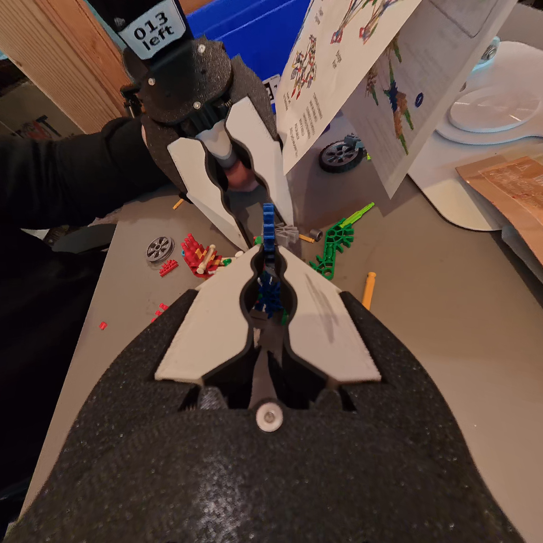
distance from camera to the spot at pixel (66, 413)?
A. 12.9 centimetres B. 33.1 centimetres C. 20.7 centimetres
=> C
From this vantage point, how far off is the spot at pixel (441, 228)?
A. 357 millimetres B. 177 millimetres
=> B
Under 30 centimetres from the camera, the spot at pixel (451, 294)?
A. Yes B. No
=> A
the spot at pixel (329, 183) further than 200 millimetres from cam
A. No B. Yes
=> B
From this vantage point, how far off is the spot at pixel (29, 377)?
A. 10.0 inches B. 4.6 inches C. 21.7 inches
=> A
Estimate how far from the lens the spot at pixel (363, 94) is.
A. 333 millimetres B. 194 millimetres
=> B
